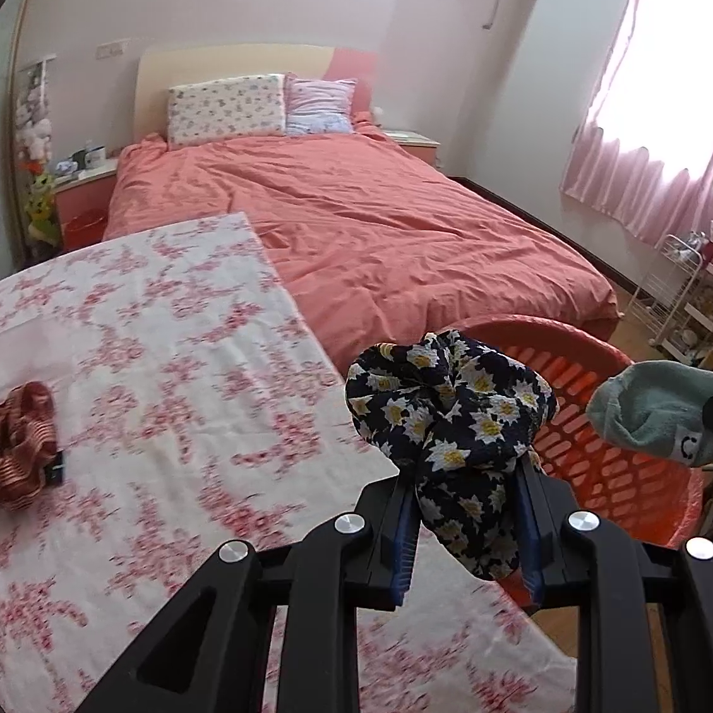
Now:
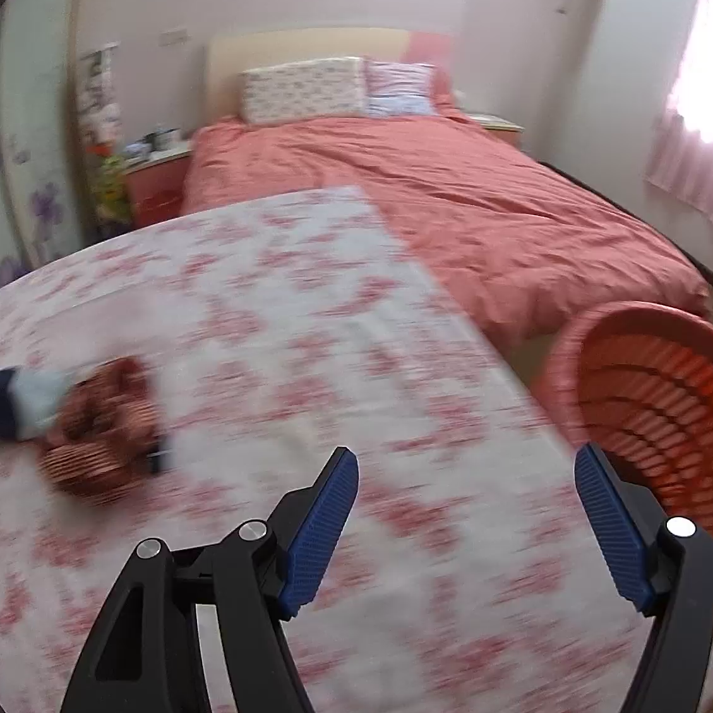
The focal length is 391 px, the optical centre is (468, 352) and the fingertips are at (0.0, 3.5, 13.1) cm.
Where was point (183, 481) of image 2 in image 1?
[75, 490]
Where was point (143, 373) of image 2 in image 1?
[49, 396]
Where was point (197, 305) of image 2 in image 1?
[93, 334]
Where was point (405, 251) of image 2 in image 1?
[277, 276]
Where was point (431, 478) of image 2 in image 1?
[267, 488]
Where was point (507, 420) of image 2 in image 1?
[345, 434]
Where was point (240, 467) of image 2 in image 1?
[117, 477]
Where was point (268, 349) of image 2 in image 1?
[147, 373]
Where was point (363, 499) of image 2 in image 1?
[209, 507]
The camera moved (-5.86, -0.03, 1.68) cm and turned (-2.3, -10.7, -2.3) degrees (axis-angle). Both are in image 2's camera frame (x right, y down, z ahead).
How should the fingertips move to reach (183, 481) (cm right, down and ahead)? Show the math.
Match in image 1: (75, 490)
Lens distortion: too large to triangulate
Depth by eye ≈ 15.6 cm
Right of the camera ≈ -14.9 cm
Down from the camera ≈ 6.8 cm
From the fingertips = (right, down, depth) − fingertips = (-14.9, 6.8, 15.6) − (0.0, 3.5, 13.1) = (-14.9, 3.3, 2.5) cm
Would the fingertips close on that exact spot? no
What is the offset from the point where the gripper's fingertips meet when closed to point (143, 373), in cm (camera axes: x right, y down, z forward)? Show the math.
Match in image 1: (49, 396)
Lens distortion: too large to triangulate
Depth by eye ≈ 17.1 cm
Right of the camera ≈ -19.2 cm
Down from the camera ≈ 1.2 cm
From the fingertips = (right, down, depth) − fingertips = (-19.2, 1.2, 17.1) − (0.0, 3.5, 13.1) = (-19.2, -2.3, 4.0) cm
Would the fingertips close on that exact spot? no
